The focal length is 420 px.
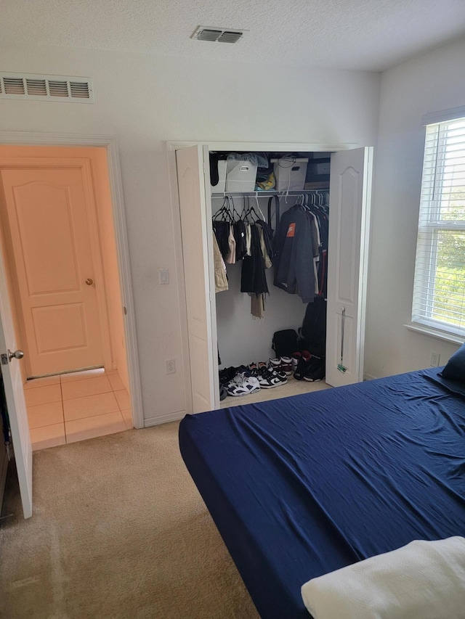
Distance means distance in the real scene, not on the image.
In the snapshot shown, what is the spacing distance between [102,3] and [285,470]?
7.70ft

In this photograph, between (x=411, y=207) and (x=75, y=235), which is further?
(x=75, y=235)

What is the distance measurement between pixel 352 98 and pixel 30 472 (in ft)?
11.9

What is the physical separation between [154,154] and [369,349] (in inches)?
99.7

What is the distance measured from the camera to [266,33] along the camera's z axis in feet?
8.27

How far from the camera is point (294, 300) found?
4312mm

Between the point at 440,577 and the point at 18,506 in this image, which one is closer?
the point at 440,577

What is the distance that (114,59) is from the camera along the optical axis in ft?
8.93

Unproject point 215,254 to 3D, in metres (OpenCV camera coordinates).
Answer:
(-0.14, -0.45, 3.40)

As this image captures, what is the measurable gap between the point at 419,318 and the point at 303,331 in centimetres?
122

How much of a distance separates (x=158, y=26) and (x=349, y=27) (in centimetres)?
114

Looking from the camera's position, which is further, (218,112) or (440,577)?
(218,112)

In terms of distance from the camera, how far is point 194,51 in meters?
2.78

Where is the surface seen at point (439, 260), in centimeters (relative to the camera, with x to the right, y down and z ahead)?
(157, -38, 318)

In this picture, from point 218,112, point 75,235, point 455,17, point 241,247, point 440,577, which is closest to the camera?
point 440,577

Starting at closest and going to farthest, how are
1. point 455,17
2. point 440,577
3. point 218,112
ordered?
point 440,577 → point 455,17 → point 218,112

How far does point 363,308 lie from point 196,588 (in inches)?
89.9

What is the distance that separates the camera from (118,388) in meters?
4.04

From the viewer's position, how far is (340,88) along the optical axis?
11.1ft

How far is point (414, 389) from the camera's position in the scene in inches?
91.2

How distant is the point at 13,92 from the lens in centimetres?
253

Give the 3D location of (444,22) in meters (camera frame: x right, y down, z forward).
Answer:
(1.26, -1.71, 2.49)

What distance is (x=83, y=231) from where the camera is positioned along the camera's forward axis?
14.0 feet
